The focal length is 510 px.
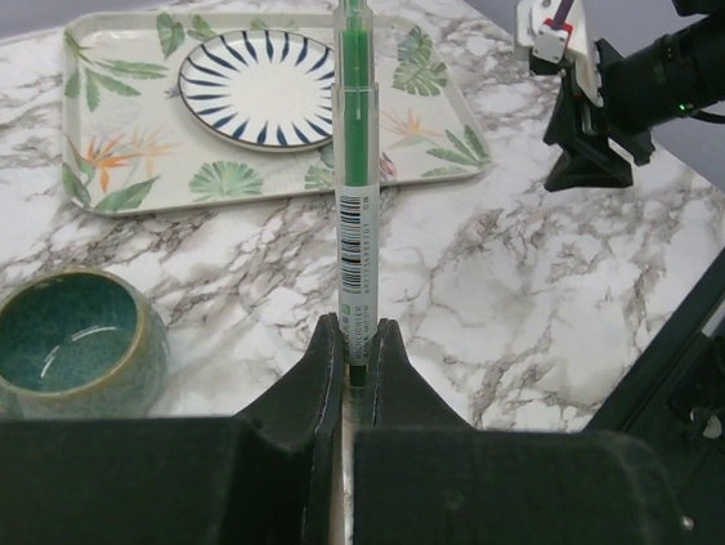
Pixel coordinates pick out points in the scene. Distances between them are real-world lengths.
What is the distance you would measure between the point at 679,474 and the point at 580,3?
15.45 inches

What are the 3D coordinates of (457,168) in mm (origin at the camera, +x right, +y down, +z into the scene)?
(111, -121, 579)

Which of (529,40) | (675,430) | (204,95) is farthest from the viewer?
(204,95)

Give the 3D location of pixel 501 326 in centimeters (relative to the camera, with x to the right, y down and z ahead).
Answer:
(13.4, 5.2, 47.8)

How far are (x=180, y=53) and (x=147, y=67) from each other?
0.149 ft

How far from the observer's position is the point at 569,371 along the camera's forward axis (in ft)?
1.522

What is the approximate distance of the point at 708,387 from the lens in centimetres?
46.8

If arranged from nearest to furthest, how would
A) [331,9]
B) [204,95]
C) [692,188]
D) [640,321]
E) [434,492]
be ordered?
[434,492] < [640,321] < [204,95] < [692,188] < [331,9]

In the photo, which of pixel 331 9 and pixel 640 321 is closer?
pixel 640 321

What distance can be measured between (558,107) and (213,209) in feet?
1.072

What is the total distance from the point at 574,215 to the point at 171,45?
1.702 feet

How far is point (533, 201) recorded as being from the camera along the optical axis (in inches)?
22.65

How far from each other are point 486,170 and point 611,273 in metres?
0.182

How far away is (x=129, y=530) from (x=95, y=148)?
55.6cm

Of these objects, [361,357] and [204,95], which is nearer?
[361,357]

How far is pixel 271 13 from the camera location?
2.175 feet

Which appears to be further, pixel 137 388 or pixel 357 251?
pixel 137 388

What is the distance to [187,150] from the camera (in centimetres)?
52.3

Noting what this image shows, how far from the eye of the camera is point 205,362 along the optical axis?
415mm

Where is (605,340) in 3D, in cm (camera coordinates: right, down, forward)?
(24.2, 6.8, 48.9)

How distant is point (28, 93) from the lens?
0.539 m

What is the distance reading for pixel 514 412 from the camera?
0.433m

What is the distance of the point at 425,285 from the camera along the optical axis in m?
0.490
